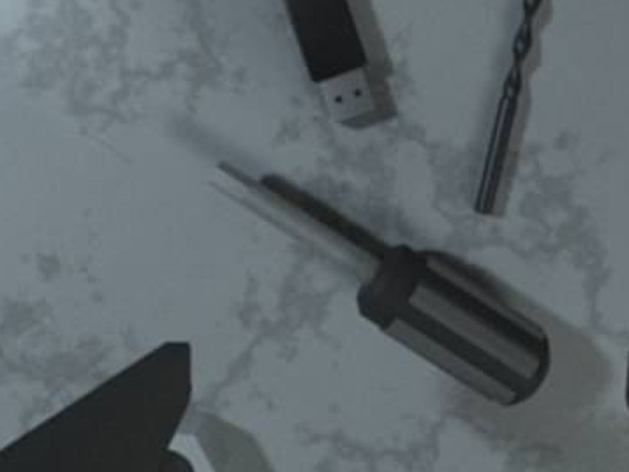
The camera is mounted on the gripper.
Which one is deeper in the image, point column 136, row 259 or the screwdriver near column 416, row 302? Point column 136, row 259
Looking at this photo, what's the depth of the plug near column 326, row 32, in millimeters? Approx. 163 millimeters
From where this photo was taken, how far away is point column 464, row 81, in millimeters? Approx. 169 millimeters
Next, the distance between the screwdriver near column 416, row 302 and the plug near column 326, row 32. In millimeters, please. Approx. 73 millimeters
